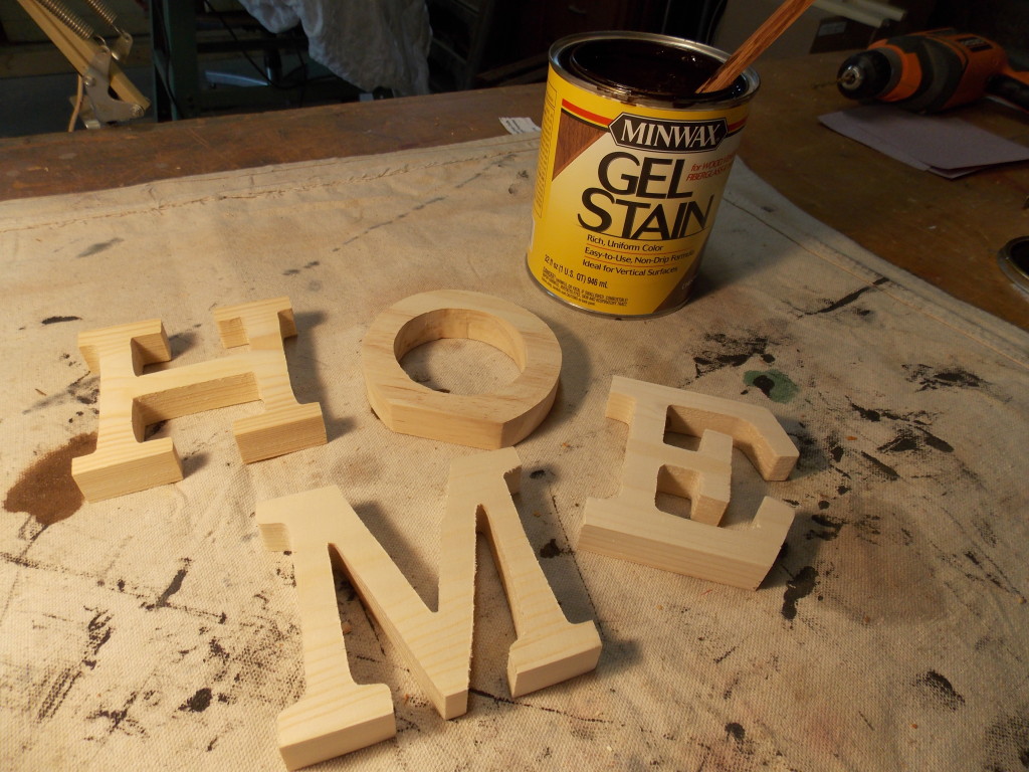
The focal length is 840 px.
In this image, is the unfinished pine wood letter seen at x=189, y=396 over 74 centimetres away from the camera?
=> no
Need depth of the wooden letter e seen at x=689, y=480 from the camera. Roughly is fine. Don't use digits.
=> forty-two centimetres
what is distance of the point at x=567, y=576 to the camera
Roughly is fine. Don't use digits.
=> thirty-nine centimetres
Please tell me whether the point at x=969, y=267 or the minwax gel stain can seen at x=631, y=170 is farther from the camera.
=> the point at x=969, y=267
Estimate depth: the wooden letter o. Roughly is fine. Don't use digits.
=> forty-three centimetres
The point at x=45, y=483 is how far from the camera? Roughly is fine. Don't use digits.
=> forty-one centimetres
